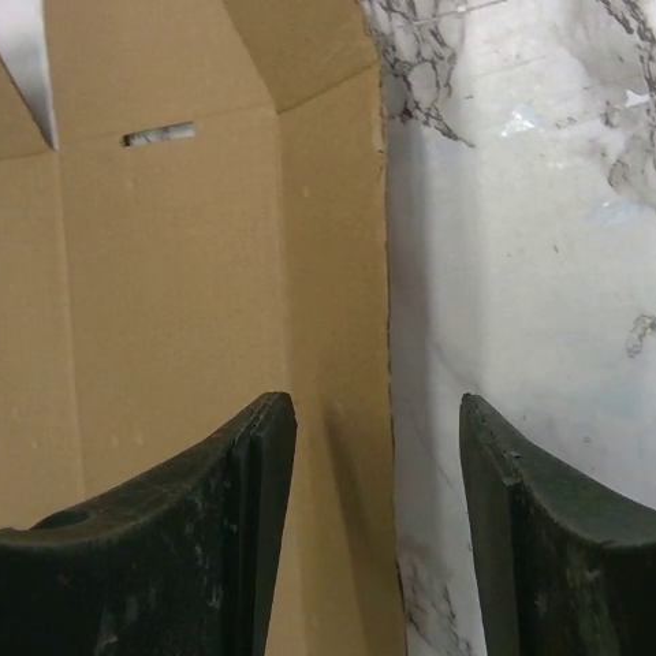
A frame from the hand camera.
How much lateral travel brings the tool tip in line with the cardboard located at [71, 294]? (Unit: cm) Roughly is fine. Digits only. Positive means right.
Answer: -11
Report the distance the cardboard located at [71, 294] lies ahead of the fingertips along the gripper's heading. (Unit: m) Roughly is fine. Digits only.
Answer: 0.06
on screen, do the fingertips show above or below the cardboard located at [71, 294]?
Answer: below
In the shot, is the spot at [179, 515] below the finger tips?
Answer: yes
